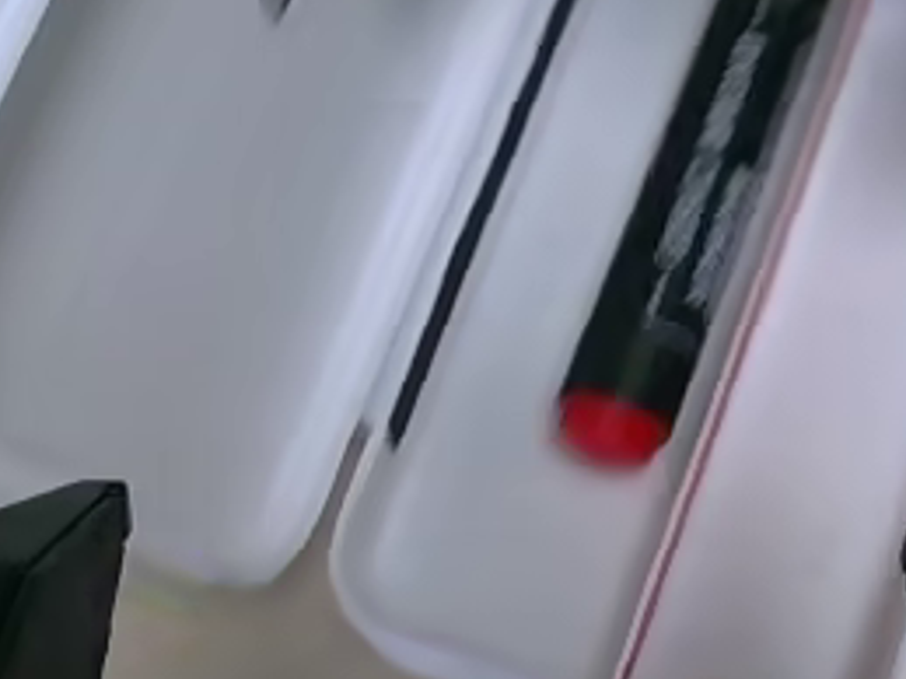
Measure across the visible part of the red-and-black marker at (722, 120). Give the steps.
True size: about 1.5 cm
Endpoints: (679, 104), (770, 139)
Size in the image = sqrt((770 - 679)^2 + (139 - 104)^2) = 97 px
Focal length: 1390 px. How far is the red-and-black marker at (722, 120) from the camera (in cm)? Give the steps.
Depth = focal length * true size / size in the image = 1390 * 1.5 / 97 = 21.5 cm
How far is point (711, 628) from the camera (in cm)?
20.6
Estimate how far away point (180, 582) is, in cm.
22.8
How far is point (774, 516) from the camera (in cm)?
20.9
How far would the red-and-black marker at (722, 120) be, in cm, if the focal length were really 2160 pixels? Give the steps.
Depth = focal length * true size / size in the image = 2160 * 1.5 / 97 = 33.4 cm
